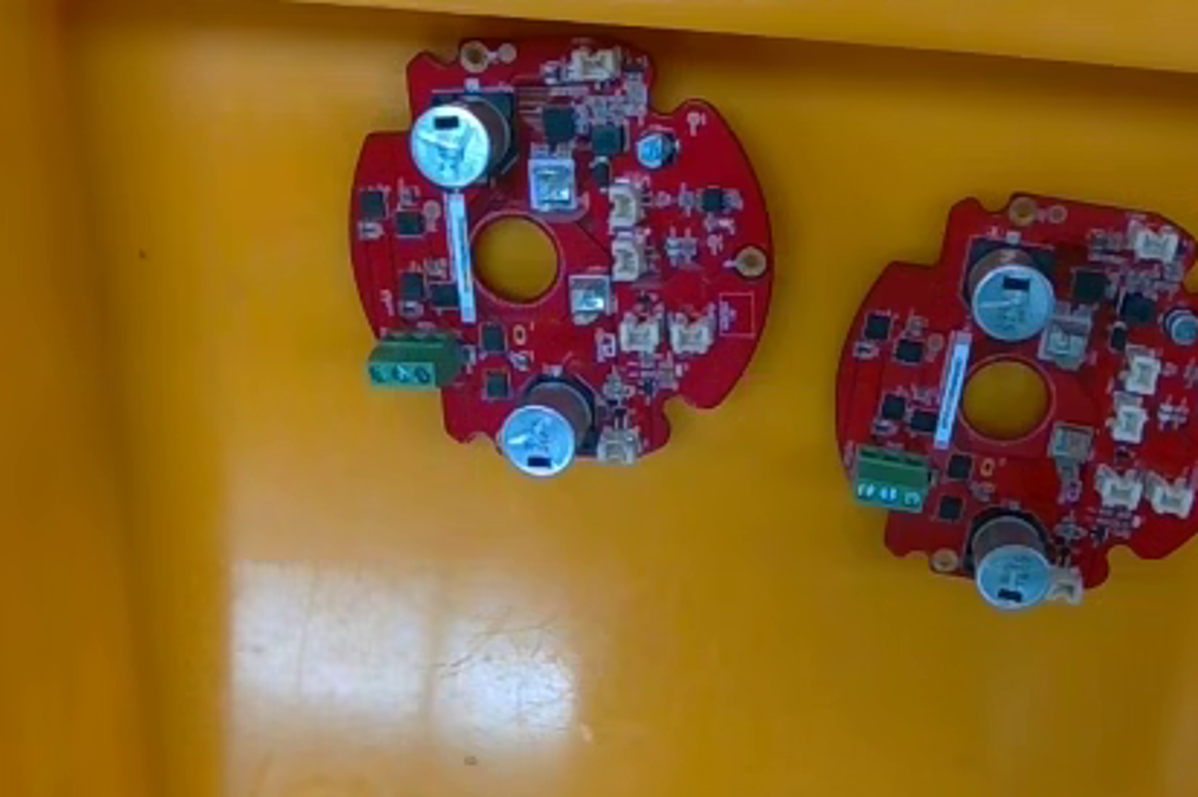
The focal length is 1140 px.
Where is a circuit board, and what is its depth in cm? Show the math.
Pixel: (1147, 410)
Opposite edges: (888, 541), (1194, 261)
Apparent size = √((1194 − 888)² + (541 − 261)²) = 415 px
Actual size ≈ 9.1 cm
Depth = focal length × actual size ÷ apparent size = 1140 × 9.1 ÷ 415 = 25.0 cm
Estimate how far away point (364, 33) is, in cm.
23.5
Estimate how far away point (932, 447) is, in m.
0.26
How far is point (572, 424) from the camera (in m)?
0.24
